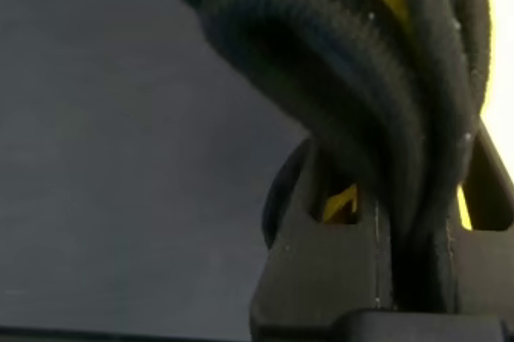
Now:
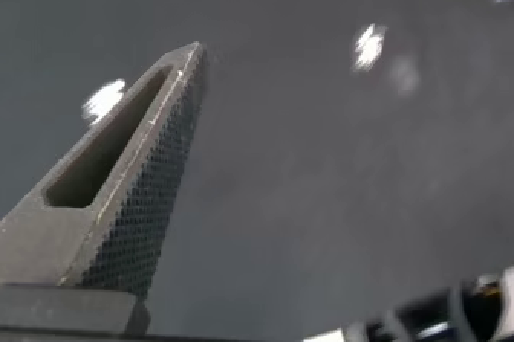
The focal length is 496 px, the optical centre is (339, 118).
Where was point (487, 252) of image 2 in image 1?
hidden
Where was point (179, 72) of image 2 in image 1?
moved
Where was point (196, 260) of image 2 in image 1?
out of view
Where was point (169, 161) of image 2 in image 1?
on the gripper
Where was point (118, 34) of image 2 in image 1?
out of view
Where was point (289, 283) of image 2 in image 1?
out of view
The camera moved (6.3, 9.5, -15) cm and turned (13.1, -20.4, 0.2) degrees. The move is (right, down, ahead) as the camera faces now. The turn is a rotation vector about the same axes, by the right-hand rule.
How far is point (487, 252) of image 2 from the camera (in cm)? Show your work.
In image 1: hidden, so can't triangulate
Depth by eye ≈ 41.7 cm
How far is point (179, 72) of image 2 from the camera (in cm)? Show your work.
In image 1: it moved, so can't triangulate
Depth by eye ≈ 10.9 cm
